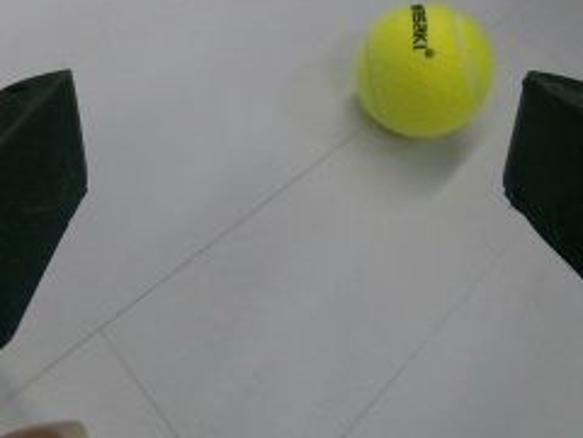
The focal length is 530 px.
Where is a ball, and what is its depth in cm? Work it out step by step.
Pixel: (423, 69)
Endpoints: (355, 70), (491, 70)
Span in pixels = 491 - 355 = 136 px
Actual span ~ 6.3 cm
Depth = focal length * actual span / span in pixels = 530 * 6.3 / 136 = 24.6 cm
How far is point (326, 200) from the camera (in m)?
0.254
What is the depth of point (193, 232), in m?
0.237
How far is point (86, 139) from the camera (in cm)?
26.0
